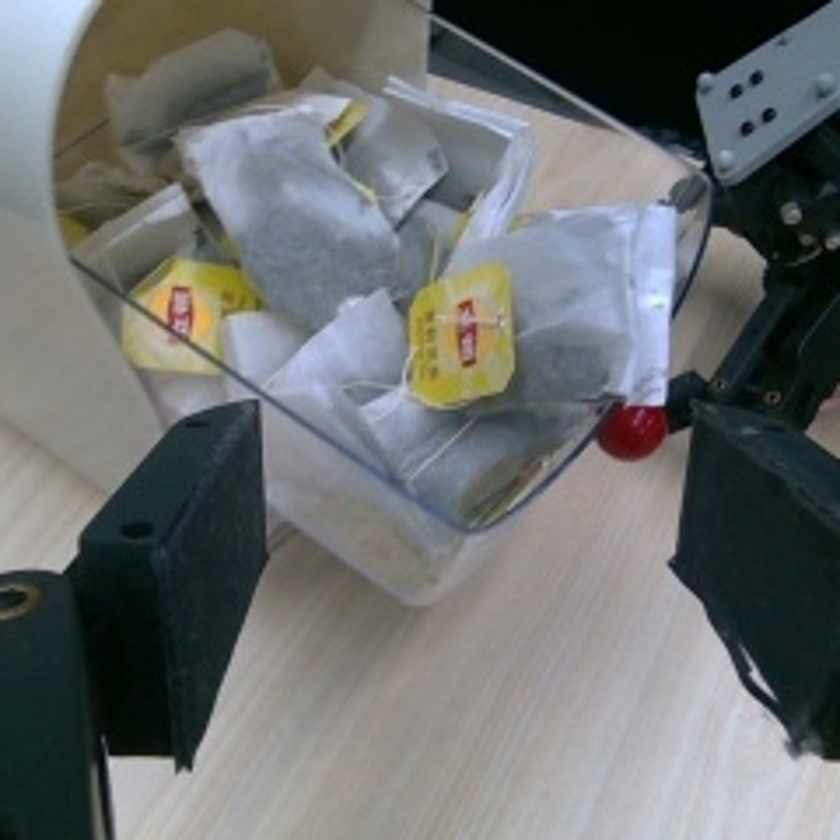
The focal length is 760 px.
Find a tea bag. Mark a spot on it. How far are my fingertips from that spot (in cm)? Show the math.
Where the fingertips would meet: at (477, 470), depth ≈ 11.4 cm
Tea bag: at (313, 236), depth ≈ 18.7 cm
Ahead = object depth - fingertip depth = 18.7 - 11.4 = 7.3 cm
Right of the fingertips ≈ -3.4 cm
Down from the fingertips ≈ -5.3 cm
Distance = sqrt(ahead^2 + right^2 + down^2) = sqrt(7.3^2 + (-3.4)^2 + (-5.3)^2) = 9.6 cm
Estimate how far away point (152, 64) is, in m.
0.22
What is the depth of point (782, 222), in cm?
25.9
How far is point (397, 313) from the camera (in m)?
0.19
